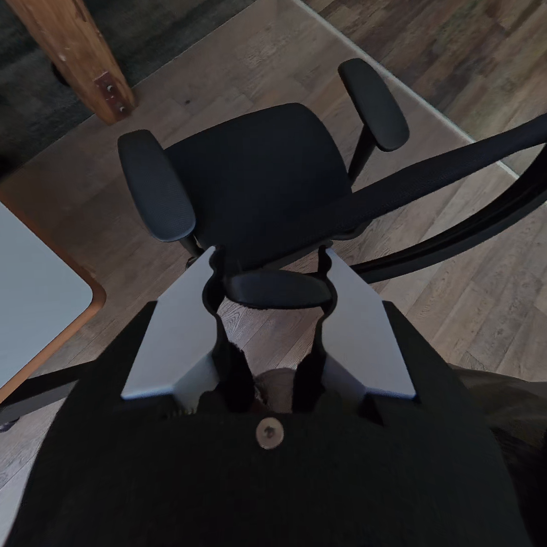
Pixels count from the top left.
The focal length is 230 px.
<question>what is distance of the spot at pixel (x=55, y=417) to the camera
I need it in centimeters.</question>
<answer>5.8 cm, roughly.</answer>
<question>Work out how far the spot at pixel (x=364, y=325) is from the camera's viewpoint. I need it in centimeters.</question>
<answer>Roughly 8.2 cm from the viewpoint.</answer>
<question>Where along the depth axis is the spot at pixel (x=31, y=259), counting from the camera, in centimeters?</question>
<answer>Looks like 33.6 cm.</answer>
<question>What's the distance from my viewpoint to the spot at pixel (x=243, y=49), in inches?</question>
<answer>It's roughly 52.6 in from the lens.</answer>
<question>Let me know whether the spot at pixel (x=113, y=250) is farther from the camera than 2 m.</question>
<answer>No.</answer>
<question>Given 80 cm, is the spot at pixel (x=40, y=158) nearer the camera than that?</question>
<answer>No.</answer>
